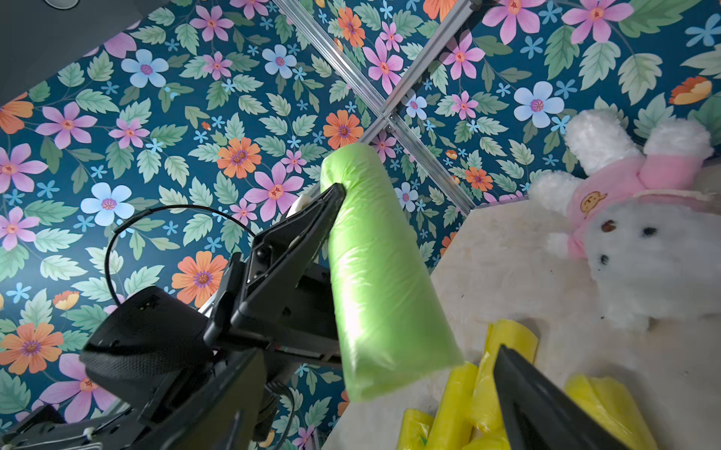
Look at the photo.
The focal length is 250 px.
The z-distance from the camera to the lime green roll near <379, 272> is 11 cm.
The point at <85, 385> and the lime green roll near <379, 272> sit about 78 cm from each other.
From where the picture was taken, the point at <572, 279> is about 39 cm away.
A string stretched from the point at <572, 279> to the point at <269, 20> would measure 90 cm.
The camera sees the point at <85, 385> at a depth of 52 cm.
